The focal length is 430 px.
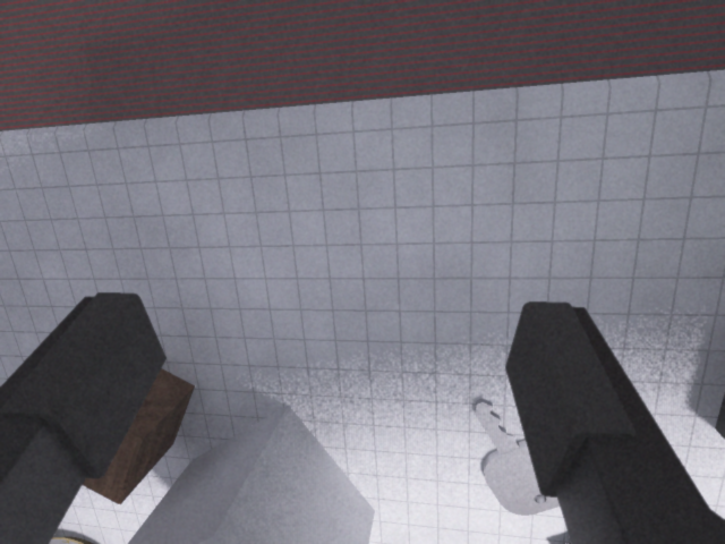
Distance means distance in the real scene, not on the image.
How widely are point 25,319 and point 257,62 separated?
647mm

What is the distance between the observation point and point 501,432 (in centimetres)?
14.4

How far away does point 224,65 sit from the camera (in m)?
0.717

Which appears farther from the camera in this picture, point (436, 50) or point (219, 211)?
point (436, 50)

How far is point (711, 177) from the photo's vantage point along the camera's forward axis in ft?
0.367

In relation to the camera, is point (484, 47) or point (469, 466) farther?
point (484, 47)

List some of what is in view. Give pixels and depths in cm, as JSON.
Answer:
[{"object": "key", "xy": [510, 468], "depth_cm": 14.7}]

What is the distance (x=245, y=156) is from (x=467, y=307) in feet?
0.276

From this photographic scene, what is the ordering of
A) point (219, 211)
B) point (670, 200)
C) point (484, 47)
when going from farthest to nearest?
point (484, 47)
point (219, 211)
point (670, 200)

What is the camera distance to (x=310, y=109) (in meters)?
0.126

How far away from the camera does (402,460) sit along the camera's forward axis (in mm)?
158

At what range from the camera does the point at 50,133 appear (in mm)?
143

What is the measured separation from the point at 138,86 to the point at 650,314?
86.1 centimetres

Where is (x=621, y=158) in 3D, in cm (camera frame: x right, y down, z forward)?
(6.9, -3.0, 11.4)

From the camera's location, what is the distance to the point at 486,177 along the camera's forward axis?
12.2 centimetres

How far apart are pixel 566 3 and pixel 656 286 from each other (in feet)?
2.121

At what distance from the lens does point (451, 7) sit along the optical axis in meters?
0.630

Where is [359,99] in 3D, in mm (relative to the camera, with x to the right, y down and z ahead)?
(-5, -280, 694)
